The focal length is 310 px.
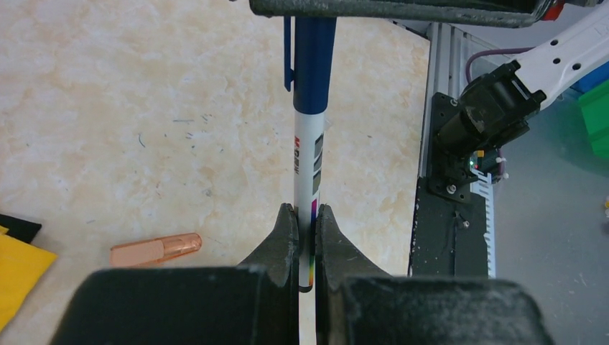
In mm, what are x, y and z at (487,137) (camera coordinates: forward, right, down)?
(400, 231, -45)

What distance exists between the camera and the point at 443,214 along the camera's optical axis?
44.0 cm

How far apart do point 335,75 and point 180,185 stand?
29.2 centimetres

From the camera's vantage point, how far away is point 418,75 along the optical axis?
560 millimetres

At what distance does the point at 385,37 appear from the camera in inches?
22.83

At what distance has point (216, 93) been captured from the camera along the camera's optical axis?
0.42m

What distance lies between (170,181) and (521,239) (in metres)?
0.50

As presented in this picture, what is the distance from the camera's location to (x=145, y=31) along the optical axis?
1.412 feet

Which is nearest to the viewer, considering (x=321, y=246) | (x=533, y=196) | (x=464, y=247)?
(x=321, y=246)

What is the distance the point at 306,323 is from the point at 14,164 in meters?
0.38

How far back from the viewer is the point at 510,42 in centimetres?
64.9

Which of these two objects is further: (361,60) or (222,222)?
(361,60)

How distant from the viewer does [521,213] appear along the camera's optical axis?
484 mm

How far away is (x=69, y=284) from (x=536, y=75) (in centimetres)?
53.5

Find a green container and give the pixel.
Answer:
(596, 108)

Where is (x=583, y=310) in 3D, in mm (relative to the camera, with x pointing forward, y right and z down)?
(439, 392, 197)

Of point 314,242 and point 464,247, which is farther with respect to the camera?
point 464,247

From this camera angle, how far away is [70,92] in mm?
364
